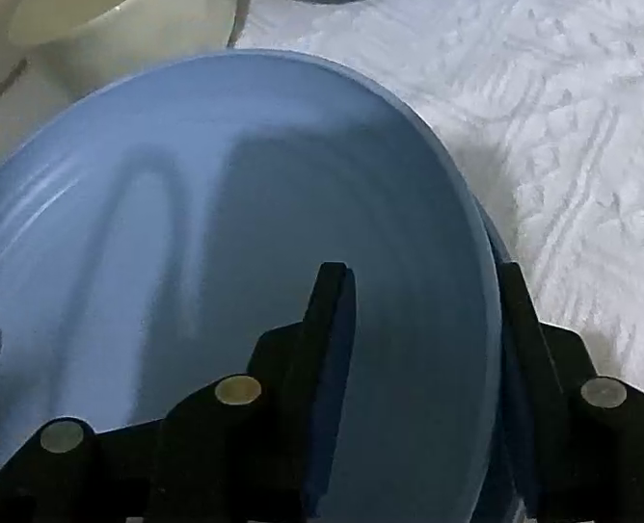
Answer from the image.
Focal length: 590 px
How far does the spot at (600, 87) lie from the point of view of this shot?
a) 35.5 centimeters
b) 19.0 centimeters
b
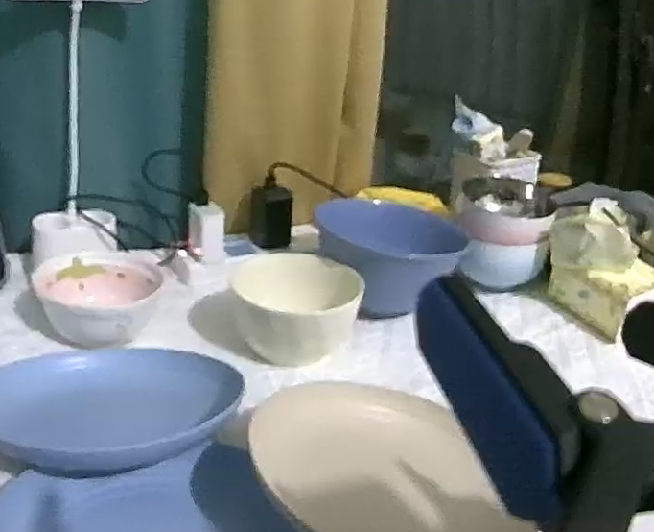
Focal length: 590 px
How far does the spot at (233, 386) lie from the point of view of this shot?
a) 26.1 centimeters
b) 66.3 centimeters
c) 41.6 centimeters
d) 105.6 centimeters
c
